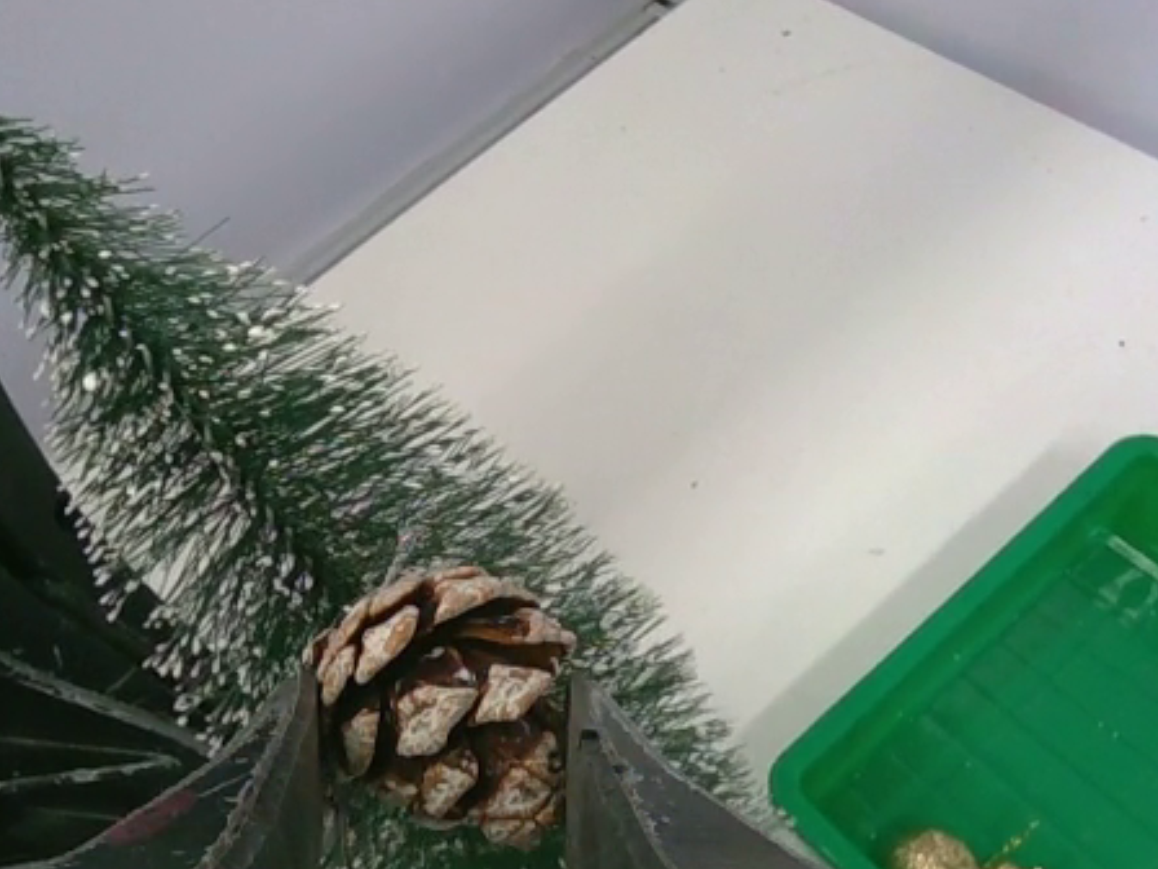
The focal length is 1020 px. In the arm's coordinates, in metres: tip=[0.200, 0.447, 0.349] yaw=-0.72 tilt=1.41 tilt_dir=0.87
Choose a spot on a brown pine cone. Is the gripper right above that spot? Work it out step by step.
Brown pine cone: at (440, 665)
Going straight down, the gripper lands at: (452, 702)
Error right in the picture ≈ 0.001 m
Error up in the picture ≈ -0.002 m
Picture right, in the arm's axes = (cos(yaw), sin(yaw)) = (cos(-0.72), sin(-0.72)) = (0.752, -0.659)
Picture up, in the arm's axes = (-sin(yaw), cos(yaw)) = (0.659, 0.752)
Move = error right · picture right + error up · picture up = 0.001 · (0.752, -0.659) + (-0.002) · (0.659, 0.752) = (-0.001, -0.002) m
Goal = tip + move = (0.200, 0.447) + (-0.001, -0.002) = (0.199, 0.445) m
Length of the move = √((-0.001)² + (-0.002)²) = 0.002 m
Lined up (within 0.02 m)? 0.002 < 0.02, so yes
